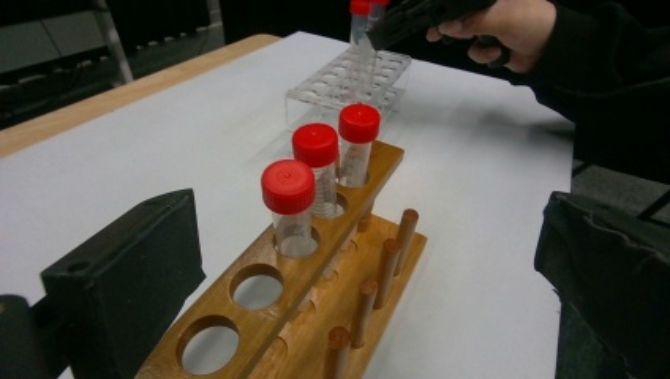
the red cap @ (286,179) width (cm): 1.9
